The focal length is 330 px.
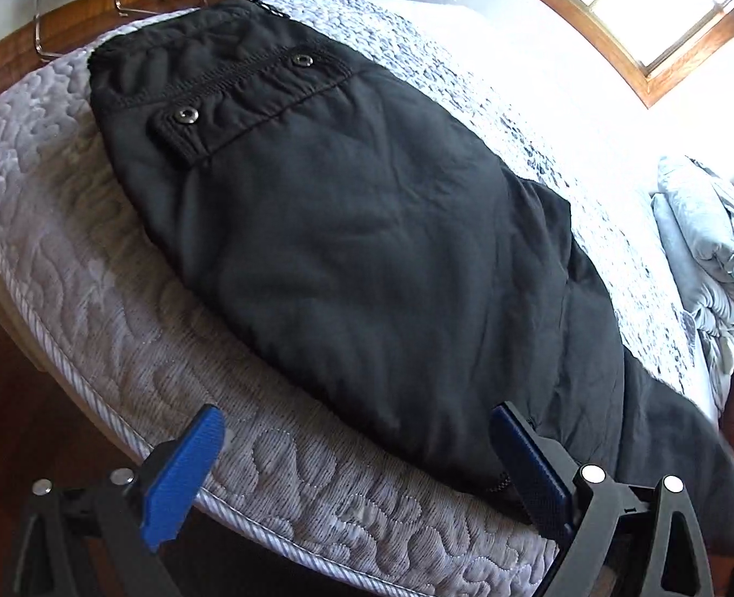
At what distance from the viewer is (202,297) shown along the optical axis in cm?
13.6

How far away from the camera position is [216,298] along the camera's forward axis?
13.7 cm

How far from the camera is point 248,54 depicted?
0.200m

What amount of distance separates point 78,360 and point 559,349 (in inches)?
11.78

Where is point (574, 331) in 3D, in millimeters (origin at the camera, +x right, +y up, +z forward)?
(172, -26, 235)

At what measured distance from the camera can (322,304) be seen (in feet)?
0.499

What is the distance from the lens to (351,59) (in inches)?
9.28

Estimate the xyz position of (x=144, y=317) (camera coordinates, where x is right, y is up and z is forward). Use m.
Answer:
(-0.105, -0.008, 0.131)

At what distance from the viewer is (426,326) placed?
0.560 ft

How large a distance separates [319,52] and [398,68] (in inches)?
6.39

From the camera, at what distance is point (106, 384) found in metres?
0.112

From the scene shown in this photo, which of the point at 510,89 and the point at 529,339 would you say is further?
the point at 510,89

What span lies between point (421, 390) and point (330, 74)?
23.6 centimetres

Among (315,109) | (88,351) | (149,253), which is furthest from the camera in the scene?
(315,109)

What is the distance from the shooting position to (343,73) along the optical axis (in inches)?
8.79

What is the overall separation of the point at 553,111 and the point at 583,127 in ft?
0.909

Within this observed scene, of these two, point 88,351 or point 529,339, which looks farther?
point 529,339

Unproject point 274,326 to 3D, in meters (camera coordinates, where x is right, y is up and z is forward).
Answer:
(-0.041, -0.012, 0.142)

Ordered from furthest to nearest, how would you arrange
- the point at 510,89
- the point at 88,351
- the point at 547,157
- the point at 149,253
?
the point at 510,89 → the point at 547,157 → the point at 149,253 → the point at 88,351

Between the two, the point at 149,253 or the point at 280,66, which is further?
the point at 280,66

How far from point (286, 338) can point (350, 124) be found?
14.9 cm

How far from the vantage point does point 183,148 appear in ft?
0.478

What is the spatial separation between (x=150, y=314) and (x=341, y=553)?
0.493 ft
